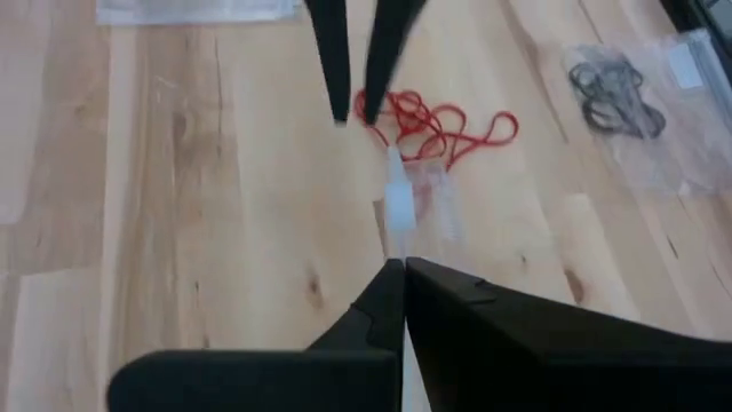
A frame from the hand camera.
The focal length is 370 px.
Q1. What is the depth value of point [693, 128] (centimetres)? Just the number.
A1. 33.3

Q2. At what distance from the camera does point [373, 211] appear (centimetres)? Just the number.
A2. 26.7

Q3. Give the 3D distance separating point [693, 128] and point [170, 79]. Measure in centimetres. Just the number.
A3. 45.0

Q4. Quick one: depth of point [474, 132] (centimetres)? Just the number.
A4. 30.3

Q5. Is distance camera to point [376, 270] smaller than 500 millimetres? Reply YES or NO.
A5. YES.

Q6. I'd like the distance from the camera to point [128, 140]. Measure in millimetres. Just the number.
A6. 260

